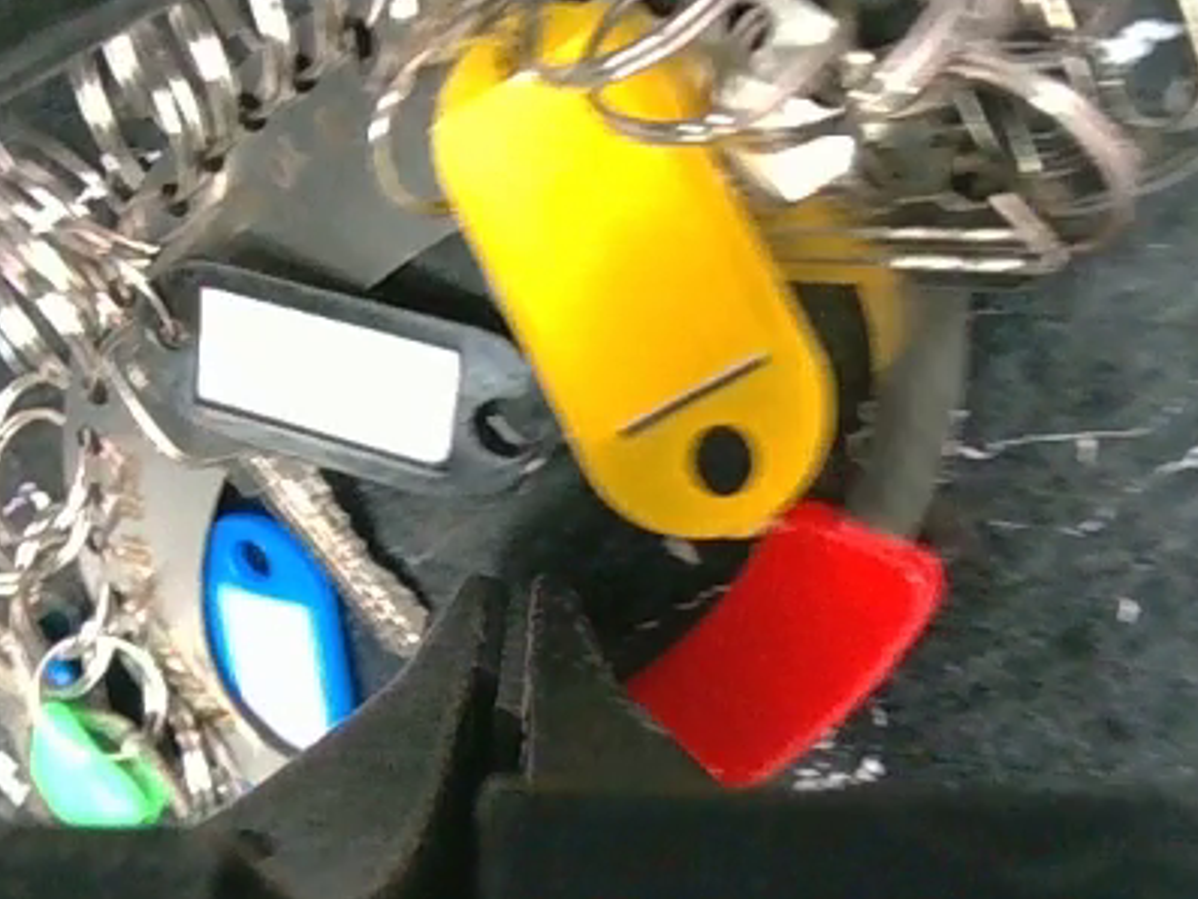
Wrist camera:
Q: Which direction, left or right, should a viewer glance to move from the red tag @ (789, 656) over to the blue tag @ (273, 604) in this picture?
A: Left.
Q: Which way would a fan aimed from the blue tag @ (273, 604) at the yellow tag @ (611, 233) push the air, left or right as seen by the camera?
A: Right.
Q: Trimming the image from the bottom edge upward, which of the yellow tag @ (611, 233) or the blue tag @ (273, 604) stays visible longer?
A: The yellow tag.
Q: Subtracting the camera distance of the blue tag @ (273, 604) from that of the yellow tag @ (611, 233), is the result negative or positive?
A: Negative.
